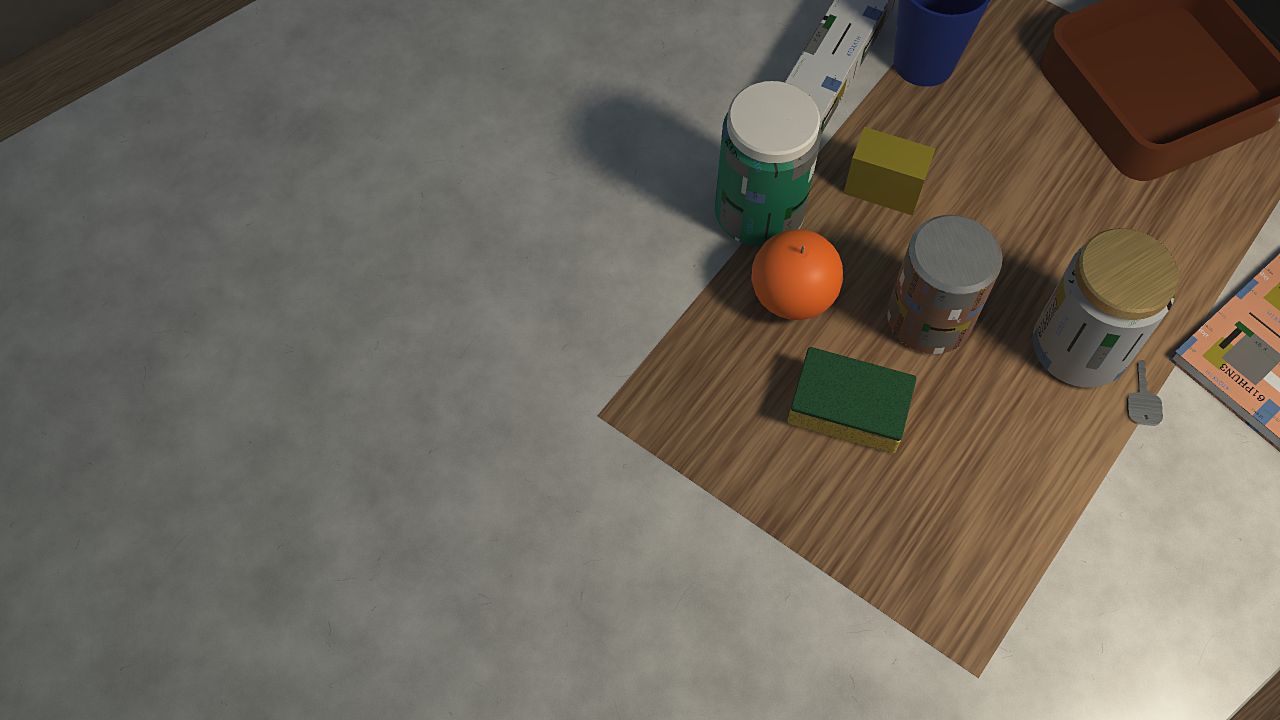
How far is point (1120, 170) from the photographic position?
1.217 m

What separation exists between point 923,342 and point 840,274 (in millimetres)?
91

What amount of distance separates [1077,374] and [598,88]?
0.512m

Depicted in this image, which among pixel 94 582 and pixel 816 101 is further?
pixel 816 101

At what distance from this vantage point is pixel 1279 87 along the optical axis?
4.041 ft

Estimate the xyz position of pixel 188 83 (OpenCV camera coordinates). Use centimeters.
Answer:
(-43.0, -26.3, 125.9)

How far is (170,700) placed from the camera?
991 millimetres

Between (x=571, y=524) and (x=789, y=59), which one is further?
(x=789, y=59)

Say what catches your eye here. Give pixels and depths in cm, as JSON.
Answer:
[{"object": "block", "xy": [888, 170], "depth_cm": 115.3}, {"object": "can", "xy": [943, 283], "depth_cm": 103.4}]

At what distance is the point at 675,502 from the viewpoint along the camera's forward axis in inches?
41.99

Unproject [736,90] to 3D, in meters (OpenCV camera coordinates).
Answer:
(0.092, -0.257, 1.260)

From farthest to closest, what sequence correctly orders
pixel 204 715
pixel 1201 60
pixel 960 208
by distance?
pixel 1201 60 → pixel 960 208 → pixel 204 715

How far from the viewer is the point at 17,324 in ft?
3.733

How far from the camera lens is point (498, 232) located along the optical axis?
1.184 metres

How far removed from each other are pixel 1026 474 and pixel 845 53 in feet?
1.401

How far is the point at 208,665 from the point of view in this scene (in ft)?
3.292

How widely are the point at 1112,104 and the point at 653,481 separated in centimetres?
54.4

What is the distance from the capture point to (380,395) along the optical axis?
110.9 cm
